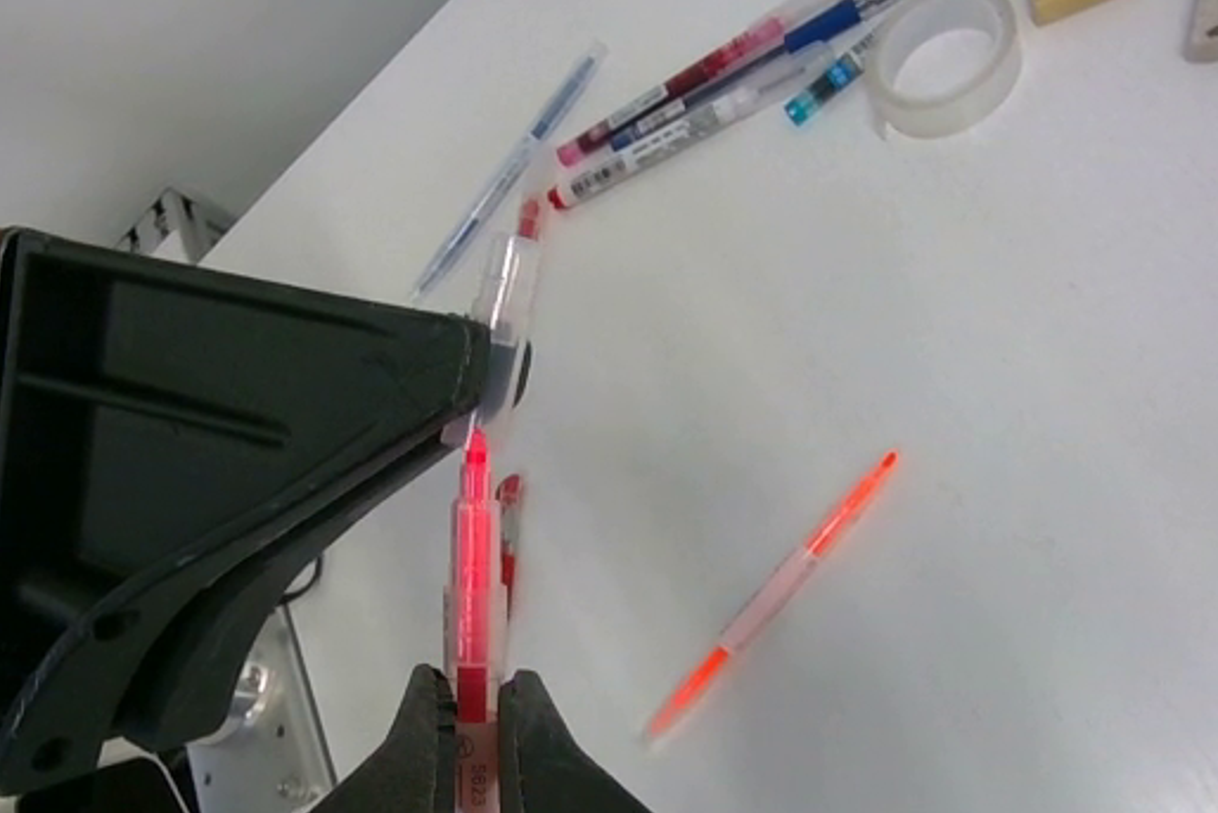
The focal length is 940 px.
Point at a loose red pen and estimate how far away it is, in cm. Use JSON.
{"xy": [778, 598], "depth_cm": 34.4}
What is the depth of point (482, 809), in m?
0.12
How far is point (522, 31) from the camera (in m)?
0.48
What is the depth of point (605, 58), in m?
0.45
